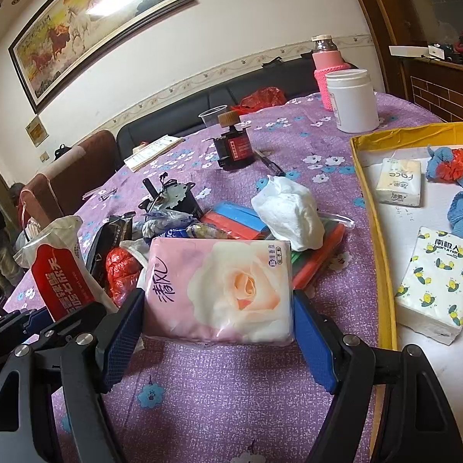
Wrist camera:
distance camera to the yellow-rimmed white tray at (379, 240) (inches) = 5
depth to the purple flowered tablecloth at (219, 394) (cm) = 13
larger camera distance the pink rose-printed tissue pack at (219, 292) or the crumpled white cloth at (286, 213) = crumpled white cloth
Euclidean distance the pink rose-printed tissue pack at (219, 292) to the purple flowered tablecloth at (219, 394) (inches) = 3
